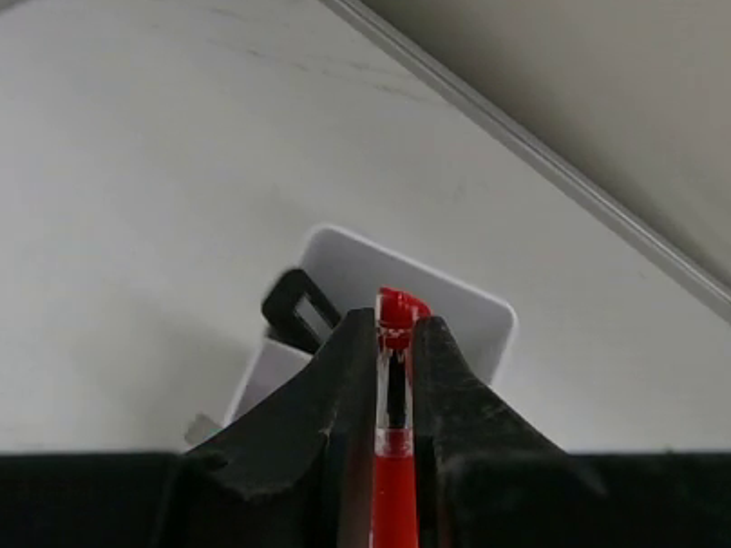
Given pixel (672, 400) and pixel (131, 266), return the one farther from the camera. My answer is pixel (672, 400).
How far is pixel (576, 29) from pixel (395, 279)? 302 millimetres
Is it pixel (588, 2) or pixel (111, 438) that's closer to the camera? Pixel (111, 438) is closer.
Which would the camera see as farther away: pixel (395, 279) or pixel (446, 91)? It's pixel (446, 91).
Pixel (576, 29): less than 1000 millimetres from camera? Yep
